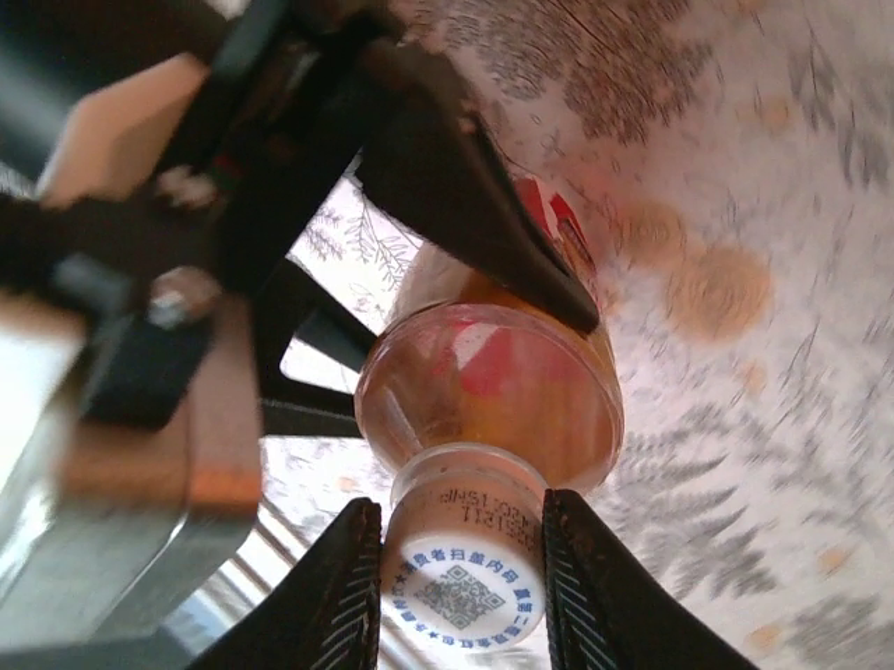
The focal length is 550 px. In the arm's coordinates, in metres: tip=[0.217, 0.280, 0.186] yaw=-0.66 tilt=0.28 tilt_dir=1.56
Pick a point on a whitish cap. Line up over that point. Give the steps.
Whitish cap: at (460, 595)
Spot straight below the gripper: (478, 457)
Error right in the picture ≈ 0.001 m
Error up in the picture ≈ -0.005 m
Picture right, in the arm's axes = (cos(yaw), sin(yaw)) = (cos(-0.66), sin(-0.66)) = (0.790, -0.613)
Picture up, in the arm's axes = (-sin(yaw), cos(yaw)) = (0.613, 0.790)
Move = error right * picture right + error up * picture up = 0.001 * (0.790, -0.613) + (-0.005) * (0.613, 0.790) = (-0.002, -0.005) m
Target = tip + move = (0.217, 0.280) + (-0.002, -0.005) = (0.215, 0.275) m
Distance to move = sqrt((-0.002)^2 + (-0.005)^2) = 0.005 m
Already lined up (within 0.02 m)? 0.005 < 0.02, so yes
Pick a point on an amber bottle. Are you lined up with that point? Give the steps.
Amber bottle: at (491, 398)
Spot straight below the gripper: (478, 457)
Error right in the picture ≈ 0.002 m
Error up in the picture ≈ 0.012 m
Picture right, in the arm's axes = (cos(yaw), sin(yaw)) = (cos(-0.66), sin(-0.66)) = (0.790, -0.613)
Picture up, in the arm's axes = (-sin(yaw), cos(yaw)) = (0.613, 0.790)
Move = error right * picture right + error up * picture up = 0.002 * (0.790, -0.613) + 0.012 * (0.613, 0.790) = (0.009, 0.008) m
Target = tip + move = (0.217, 0.280) + (0.009, 0.008) = (0.226, 0.288) m
Distance to move = sqrt(0.009^2 + 0.008^2) = 0.012 m
Lined up (within 0.02 m)? 0.012 < 0.02, so yes
